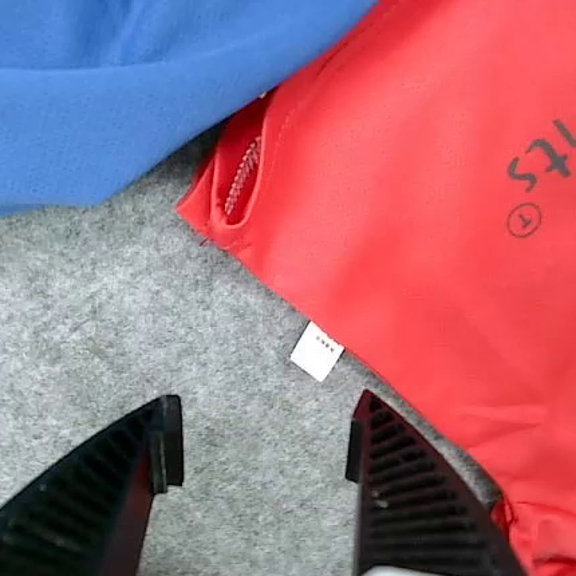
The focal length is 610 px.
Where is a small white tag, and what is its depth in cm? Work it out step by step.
Position in the image: (316, 354)
Opposite edges: (298, 339), (332, 365)
Apparent size = √((332 - 298)² + (365 - 339)²) = 43 px
Real size ≈ 1.7 cm
Distance from the camera = focal length · real size / apparent size = 610 · 1.7 / 43 = 24.1 cm
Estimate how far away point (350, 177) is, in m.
0.183
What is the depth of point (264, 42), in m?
0.139
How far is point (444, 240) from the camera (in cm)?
19.1
